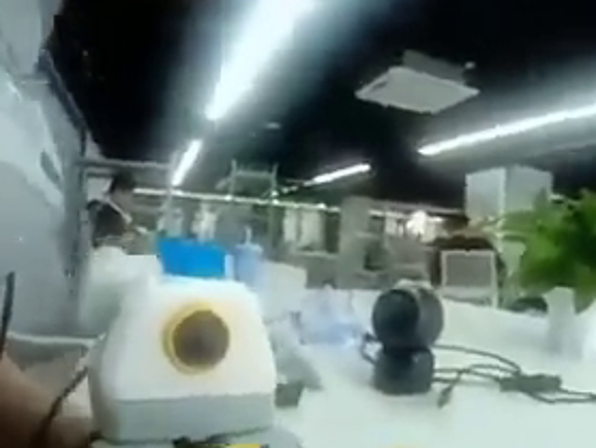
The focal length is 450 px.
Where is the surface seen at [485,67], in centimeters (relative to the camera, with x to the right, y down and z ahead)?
(156.8, -135.1, 348.1)

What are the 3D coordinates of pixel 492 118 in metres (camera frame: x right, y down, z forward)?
(1.978, -1.100, 4.305)

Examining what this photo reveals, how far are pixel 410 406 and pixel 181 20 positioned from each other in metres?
3.516

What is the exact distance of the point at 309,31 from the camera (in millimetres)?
3467

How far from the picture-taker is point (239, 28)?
11.015 ft

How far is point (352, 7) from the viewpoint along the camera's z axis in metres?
3.055

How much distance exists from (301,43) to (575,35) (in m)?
2.235

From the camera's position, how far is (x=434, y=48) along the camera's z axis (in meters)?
3.389

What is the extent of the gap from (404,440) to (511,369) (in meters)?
0.339

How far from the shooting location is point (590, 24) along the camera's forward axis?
248.4 centimetres

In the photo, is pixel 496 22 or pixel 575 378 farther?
pixel 496 22

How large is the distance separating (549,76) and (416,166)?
2.327 meters

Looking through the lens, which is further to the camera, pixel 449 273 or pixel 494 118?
pixel 494 118

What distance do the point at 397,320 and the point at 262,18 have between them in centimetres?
312.6

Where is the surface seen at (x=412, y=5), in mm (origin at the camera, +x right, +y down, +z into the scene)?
(779, -1563, 2895)

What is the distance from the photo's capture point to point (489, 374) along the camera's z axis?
0.614 m

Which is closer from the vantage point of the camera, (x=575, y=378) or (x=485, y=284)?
(x=575, y=378)

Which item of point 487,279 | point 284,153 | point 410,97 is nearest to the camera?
point 487,279

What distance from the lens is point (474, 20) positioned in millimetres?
2882

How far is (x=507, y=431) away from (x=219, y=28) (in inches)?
141.08

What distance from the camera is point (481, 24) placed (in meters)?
2.920

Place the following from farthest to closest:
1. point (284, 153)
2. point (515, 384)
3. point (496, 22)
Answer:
point (284, 153), point (496, 22), point (515, 384)

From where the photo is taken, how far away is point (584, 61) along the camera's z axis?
2.932m
